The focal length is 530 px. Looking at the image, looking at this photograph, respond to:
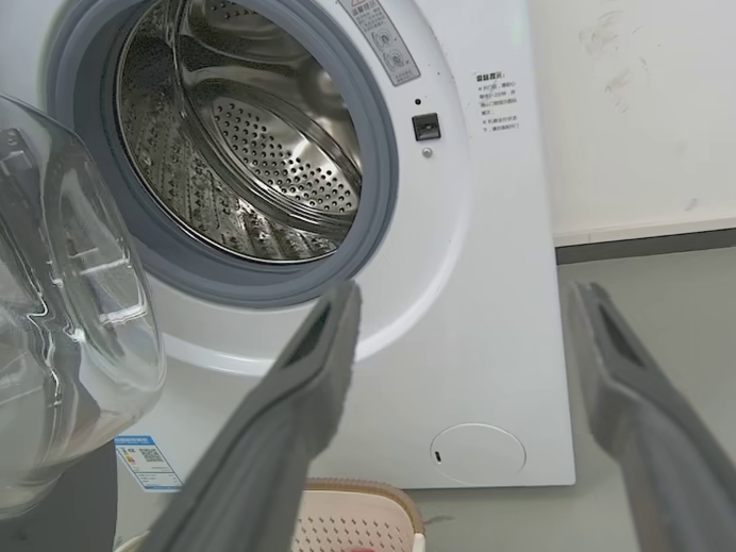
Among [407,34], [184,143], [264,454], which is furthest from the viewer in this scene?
[184,143]

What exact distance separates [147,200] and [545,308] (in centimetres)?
45.0

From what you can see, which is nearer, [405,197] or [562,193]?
[405,197]

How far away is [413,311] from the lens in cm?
54.2

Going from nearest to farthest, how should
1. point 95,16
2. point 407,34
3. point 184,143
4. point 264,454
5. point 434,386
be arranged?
point 264,454
point 407,34
point 95,16
point 434,386
point 184,143

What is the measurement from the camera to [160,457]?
75.6 centimetres

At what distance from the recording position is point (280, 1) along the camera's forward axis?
428 millimetres

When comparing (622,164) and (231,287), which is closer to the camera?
(231,287)

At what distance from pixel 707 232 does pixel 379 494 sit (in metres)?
0.853

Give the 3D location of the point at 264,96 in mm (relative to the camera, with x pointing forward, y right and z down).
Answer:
(867, -164, -288)

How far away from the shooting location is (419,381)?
0.576 metres

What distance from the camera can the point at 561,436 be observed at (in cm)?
57.1

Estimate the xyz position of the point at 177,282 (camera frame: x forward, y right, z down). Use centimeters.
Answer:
(60.8, -20.5, 0.6)

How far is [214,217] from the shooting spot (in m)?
0.799

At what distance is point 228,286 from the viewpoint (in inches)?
23.58

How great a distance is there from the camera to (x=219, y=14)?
817 millimetres

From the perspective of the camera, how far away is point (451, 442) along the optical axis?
617 mm

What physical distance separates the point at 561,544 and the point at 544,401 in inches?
7.11

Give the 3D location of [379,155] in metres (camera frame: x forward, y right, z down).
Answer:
(0.473, 0.010, -0.108)

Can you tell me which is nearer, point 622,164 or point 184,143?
point 184,143

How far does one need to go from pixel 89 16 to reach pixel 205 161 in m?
0.397

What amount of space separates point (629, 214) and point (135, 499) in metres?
0.994

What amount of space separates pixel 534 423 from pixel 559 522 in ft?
0.467
